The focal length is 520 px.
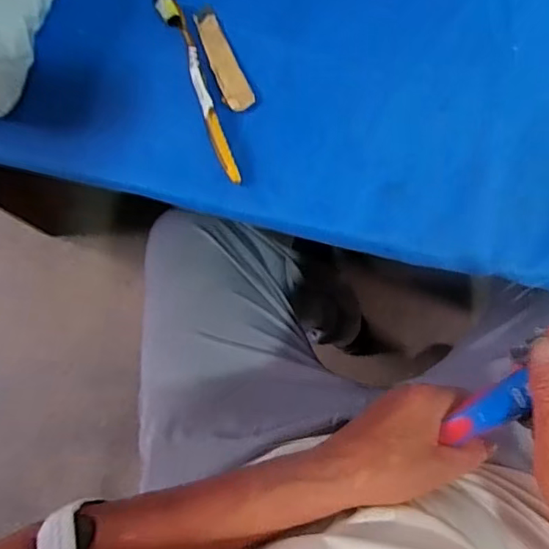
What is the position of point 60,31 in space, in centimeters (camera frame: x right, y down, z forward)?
(-17.1, -20.7, 49.9)

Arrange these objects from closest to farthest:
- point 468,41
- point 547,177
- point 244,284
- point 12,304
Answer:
point 547,177 < point 468,41 < point 244,284 < point 12,304

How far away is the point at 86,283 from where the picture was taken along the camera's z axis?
1.157 m

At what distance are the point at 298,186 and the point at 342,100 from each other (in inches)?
3.46

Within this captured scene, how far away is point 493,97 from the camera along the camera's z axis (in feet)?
1.382

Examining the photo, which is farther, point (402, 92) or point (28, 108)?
point (28, 108)

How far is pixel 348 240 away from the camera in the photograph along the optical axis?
0.413 meters

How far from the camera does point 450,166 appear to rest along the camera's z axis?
41.2 centimetres

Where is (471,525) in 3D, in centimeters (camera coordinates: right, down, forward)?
(13.1, 16.5, 31.4)

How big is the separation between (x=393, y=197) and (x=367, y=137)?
59 millimetres

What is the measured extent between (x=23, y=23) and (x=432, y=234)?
373 millimetres

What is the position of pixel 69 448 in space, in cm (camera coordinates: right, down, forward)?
(-35.4, 32.0, 104.7)

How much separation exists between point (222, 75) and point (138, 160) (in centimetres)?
10.0

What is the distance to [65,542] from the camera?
31.0 cm

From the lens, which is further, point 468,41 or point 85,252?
point 85,252

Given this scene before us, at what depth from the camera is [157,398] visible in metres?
0.513

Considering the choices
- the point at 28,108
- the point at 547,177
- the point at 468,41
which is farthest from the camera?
the point at 28,108

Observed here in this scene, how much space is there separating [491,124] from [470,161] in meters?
0.042

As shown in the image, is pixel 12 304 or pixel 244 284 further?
pixel 12 304

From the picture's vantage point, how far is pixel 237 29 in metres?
0.479

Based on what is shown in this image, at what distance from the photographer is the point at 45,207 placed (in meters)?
1.087

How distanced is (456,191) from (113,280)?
0.895m

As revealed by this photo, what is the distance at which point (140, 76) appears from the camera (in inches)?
18.80
